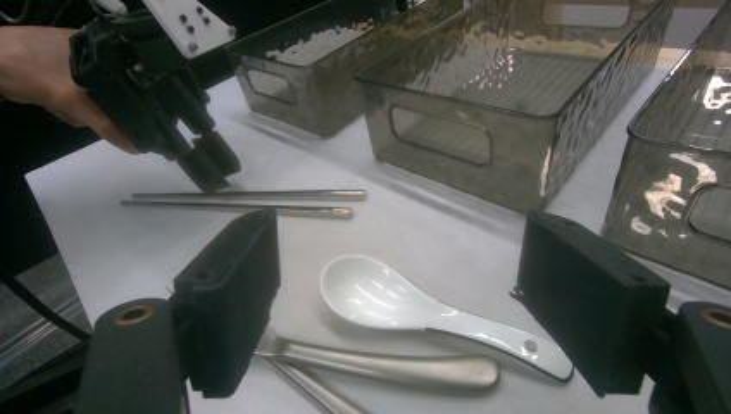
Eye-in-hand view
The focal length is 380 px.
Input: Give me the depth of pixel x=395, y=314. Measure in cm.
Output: 20.4cm
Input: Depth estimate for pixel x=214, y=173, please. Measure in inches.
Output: 12.3in
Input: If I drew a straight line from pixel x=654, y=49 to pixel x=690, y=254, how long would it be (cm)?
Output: 23.2cm
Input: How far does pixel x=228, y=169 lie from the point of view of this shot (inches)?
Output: 13.1in
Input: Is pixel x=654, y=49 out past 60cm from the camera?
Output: no
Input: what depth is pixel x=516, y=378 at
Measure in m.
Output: 0.178m
